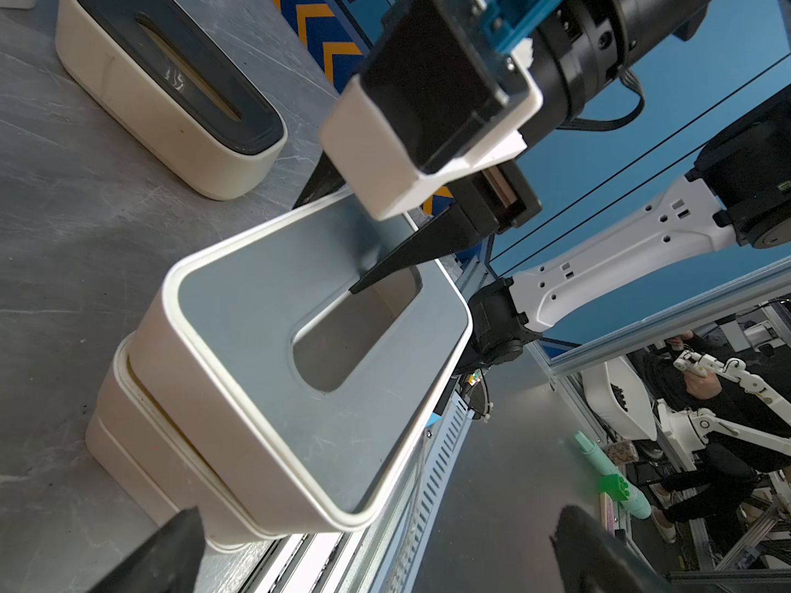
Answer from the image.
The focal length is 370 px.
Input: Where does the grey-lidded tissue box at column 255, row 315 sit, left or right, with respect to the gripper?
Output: left
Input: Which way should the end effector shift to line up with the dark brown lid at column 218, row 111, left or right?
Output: left
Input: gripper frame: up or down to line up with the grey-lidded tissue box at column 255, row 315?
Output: up
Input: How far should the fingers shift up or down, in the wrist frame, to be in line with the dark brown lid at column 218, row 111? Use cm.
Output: up 9.6
